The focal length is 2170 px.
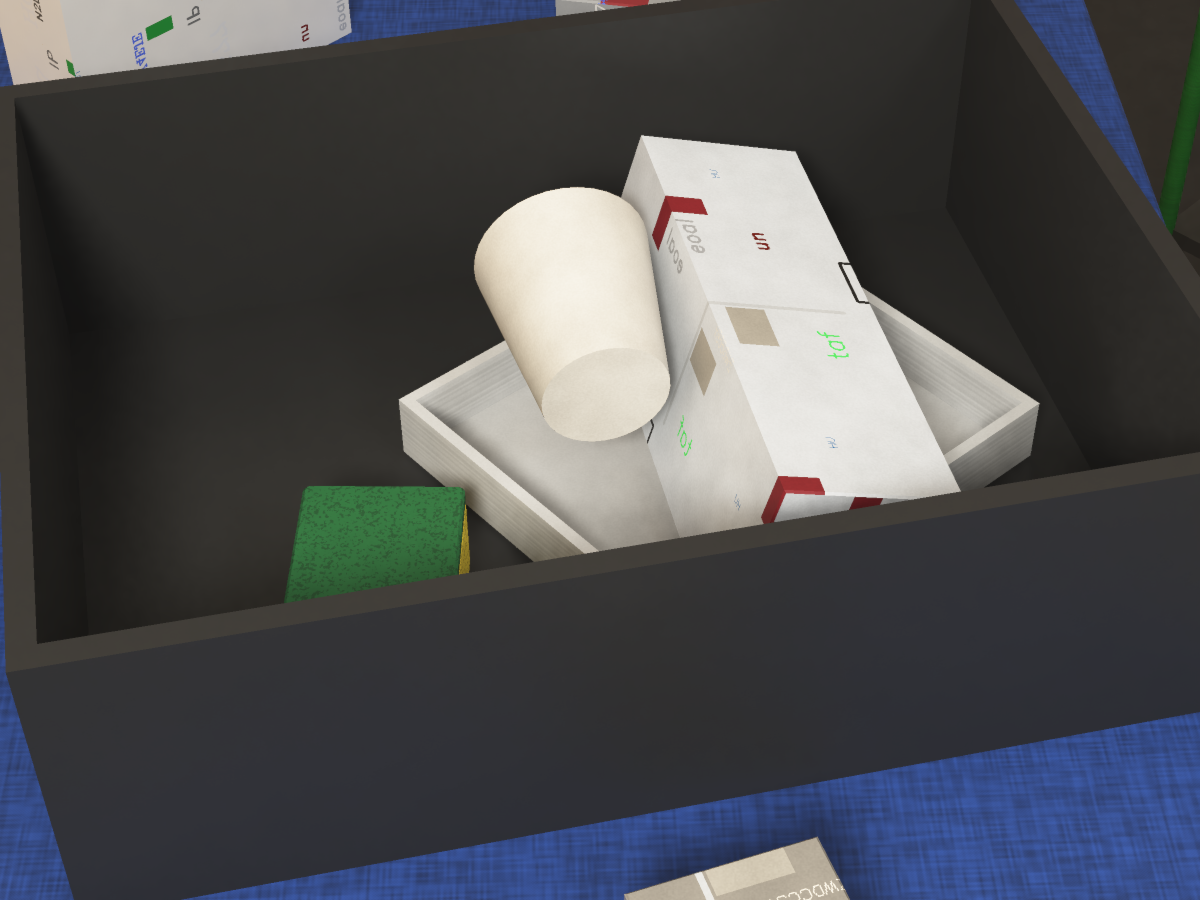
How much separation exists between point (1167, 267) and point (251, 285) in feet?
1.237

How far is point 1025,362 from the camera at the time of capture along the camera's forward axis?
883mm

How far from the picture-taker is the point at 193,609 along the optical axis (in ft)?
2.588

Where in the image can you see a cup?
(578,309)

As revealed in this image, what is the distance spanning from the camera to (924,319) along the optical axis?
35.58 inches

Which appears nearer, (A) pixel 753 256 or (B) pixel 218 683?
(B) pixel 218 683

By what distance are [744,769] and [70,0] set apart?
0.461 m

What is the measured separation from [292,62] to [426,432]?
0.502ft

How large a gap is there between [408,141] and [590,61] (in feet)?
0.262

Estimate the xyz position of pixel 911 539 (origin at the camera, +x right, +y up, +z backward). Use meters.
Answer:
(0.095, -0.027, -0.659)

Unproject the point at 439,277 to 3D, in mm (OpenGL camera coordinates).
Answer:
(-68, 73, -924)

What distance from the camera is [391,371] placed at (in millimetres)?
883

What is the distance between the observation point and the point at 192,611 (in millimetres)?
788

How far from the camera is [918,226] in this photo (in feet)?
3.116

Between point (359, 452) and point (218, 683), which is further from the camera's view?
point (359, 452)

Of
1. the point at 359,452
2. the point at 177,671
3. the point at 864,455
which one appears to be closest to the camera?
the point at 177,671

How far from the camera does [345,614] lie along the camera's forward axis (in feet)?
2.062

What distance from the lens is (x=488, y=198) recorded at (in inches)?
35.51
